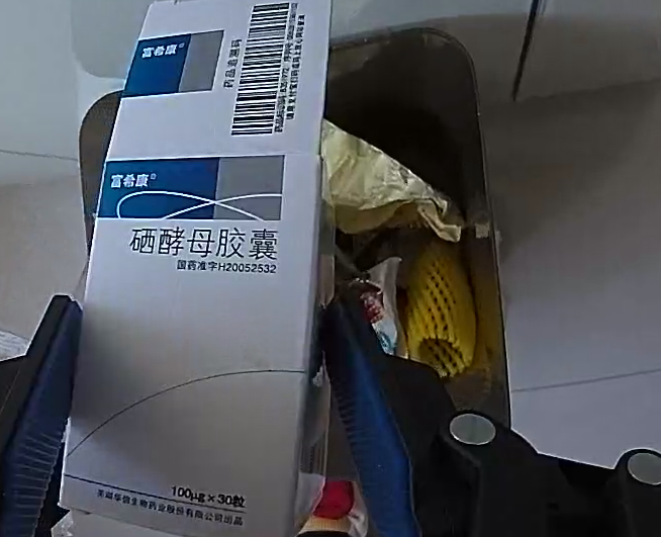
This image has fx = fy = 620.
medicine box (x, y): (x=199, y=305)
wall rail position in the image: Not in frame
